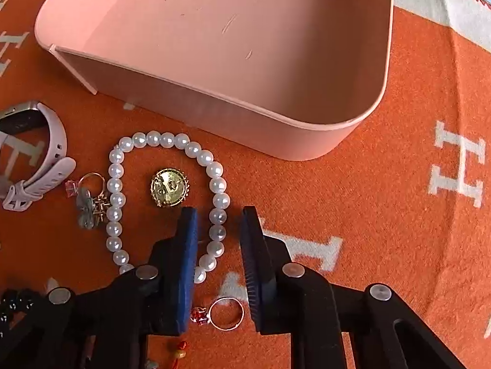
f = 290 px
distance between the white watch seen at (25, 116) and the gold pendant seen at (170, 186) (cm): 9.8
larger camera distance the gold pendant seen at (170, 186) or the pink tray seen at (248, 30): pink tray
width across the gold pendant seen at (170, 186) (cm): 1.9
